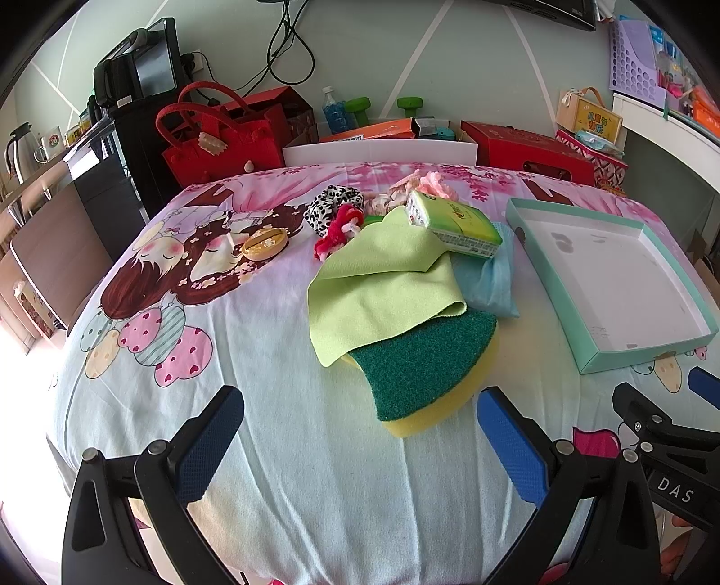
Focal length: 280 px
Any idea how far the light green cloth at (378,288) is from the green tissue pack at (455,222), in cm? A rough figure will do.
7cm
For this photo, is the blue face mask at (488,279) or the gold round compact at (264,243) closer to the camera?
the blue face mask
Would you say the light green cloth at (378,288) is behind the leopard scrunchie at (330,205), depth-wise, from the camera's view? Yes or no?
no
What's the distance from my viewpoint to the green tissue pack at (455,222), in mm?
171mm
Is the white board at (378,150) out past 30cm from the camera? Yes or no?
yes
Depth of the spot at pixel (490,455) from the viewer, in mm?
134mm
